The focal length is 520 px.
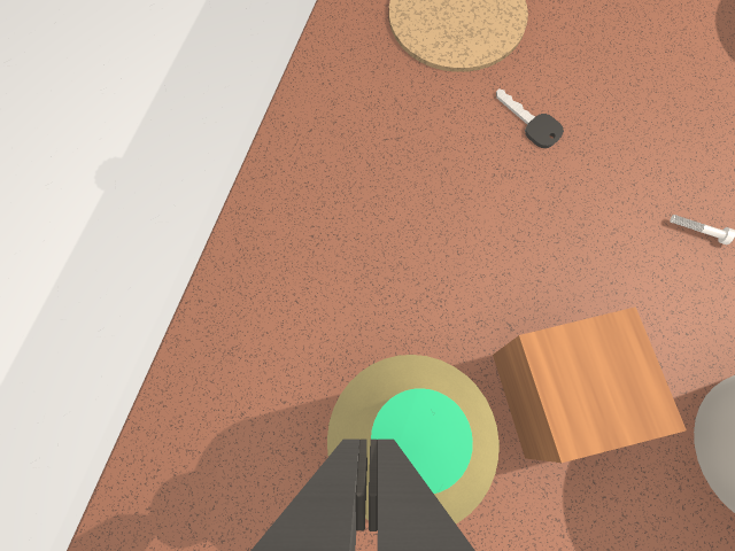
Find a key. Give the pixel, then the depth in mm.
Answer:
(535, 124), 327 mm

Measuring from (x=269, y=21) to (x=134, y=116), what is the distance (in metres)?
0.45

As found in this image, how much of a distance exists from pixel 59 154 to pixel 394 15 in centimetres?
124.8

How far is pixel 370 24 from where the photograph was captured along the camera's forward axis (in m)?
0.36

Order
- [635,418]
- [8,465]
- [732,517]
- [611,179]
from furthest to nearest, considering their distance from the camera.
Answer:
[8,465]
[611,179]
[732,517]
[635,418]

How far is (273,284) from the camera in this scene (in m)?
0.30

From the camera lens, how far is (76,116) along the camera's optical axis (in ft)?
4.40

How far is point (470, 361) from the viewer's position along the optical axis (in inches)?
11.27

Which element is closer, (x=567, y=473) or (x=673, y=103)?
(x=567, y=473)

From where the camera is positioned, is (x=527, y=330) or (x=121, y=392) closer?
(x=527, y=330)

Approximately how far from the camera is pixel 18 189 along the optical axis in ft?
4.19

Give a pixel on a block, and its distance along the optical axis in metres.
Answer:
[586, 388], 0.226 metres

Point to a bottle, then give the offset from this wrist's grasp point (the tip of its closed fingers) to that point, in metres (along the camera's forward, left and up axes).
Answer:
[424, 425], offset (0.006, -0.017, 0.006)

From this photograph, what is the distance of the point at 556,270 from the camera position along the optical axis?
30.1 centimetres

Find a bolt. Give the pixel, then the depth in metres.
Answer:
[722, 234], 0.299 metres

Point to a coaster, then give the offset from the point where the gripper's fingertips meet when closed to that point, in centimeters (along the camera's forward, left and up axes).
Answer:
(458, 31), offset (20.2, -6.1, 21.6)

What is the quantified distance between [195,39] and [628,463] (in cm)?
148.7

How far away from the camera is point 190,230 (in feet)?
4.06

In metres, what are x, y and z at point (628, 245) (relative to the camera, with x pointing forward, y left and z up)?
(0.305, -0.154, 0.018)

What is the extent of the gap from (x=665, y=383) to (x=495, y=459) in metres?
0.10

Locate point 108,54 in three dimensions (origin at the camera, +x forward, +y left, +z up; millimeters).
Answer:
(1399, 699, 597)

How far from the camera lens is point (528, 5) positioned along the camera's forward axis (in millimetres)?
360
